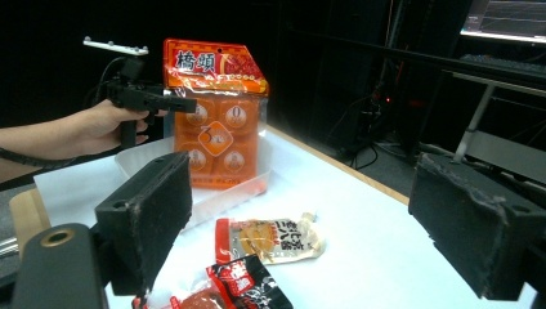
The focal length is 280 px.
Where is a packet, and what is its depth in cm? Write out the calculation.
Pixel: (285, 241)
Opposite edges: (216, 243), (321, 236)
Size in pixels = √((321 − 216)² + (243 − 236)²) = 105 px
Real size ≈ 15.6 cm
Distance = focal length × real size ÷ size in pixels = 280 × 15.6 ÷ 105 = 41.6 cm
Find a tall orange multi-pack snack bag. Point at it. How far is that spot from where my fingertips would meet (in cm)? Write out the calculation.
Where the fingertips would meet: pixel (294, 175), depth ≈ 11.2 cm
Tall orange multi-pack snack bag: pixel (211, 70), depth ≈ 49.3 cm
Forward = object depth − fingertip depth = 49.3 − 11.2 = 38.1 cm
Right of the fingertips ≈ -11.5 cm
Down from the fingertips ≈ -15.8 cm
Total distance = √(forward² + right² + down²) = √(38.1² + (-11.5)² + (-15.8)²) = 42.8 cm
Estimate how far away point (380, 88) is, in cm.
196.8
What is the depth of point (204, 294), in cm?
32.3
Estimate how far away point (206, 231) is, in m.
0.434
